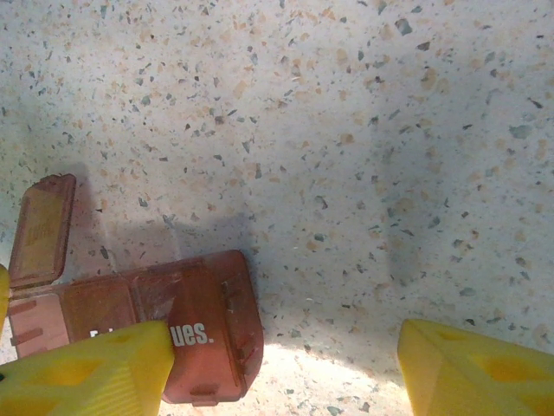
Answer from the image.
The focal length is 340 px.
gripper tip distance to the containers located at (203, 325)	22 millimetres
